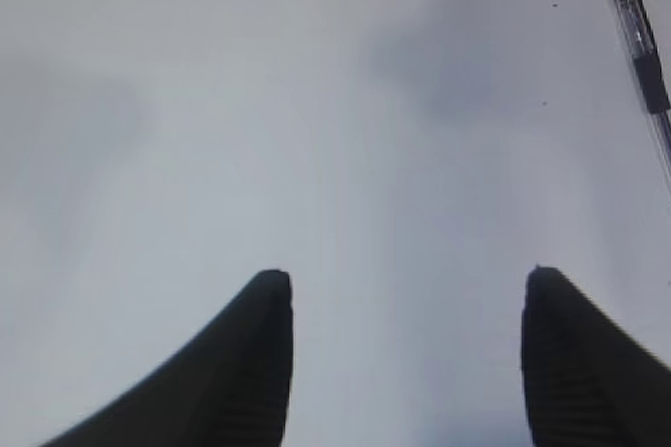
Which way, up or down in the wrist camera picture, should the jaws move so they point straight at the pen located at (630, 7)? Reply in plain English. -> Move up in the image.
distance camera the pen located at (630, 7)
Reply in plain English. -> 34 centimeters.
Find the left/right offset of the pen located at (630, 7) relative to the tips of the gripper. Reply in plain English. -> Maybe 12 centimeters right.
